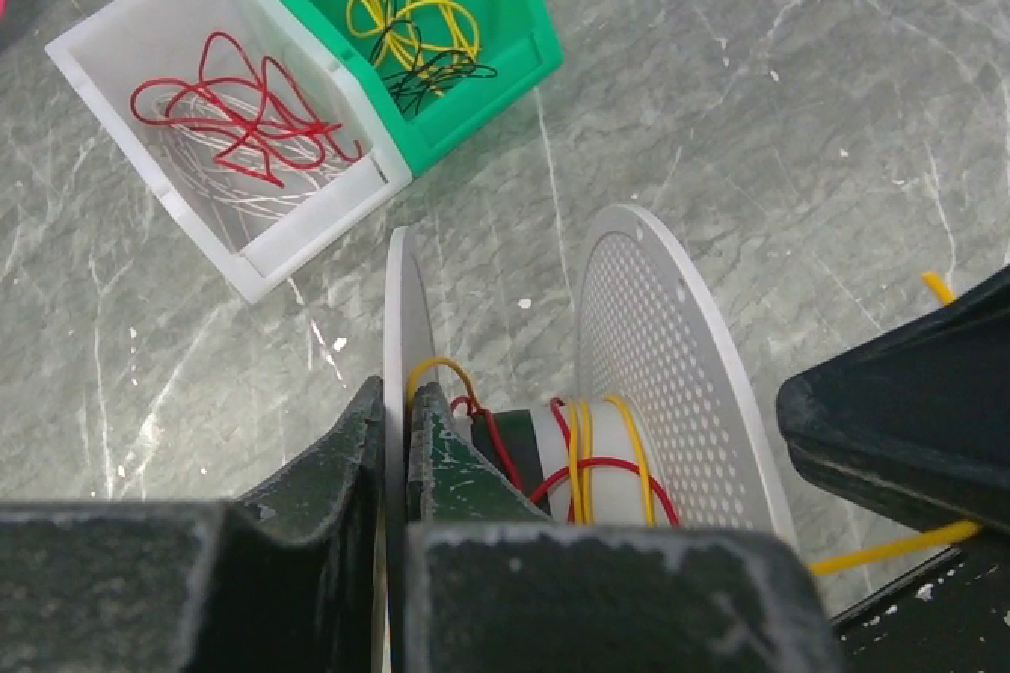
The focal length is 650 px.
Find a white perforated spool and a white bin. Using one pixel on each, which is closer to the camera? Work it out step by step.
White perforated spool: at (655, 344), depth ≈ 16.3 cm
White bin: at (136, 43), depth ≈ 38.9 cm
Comparison: 16.3 < 38.9
Answer: white perforated spool
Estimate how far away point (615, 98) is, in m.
0.425
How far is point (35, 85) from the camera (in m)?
0.455
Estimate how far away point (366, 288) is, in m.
0.398
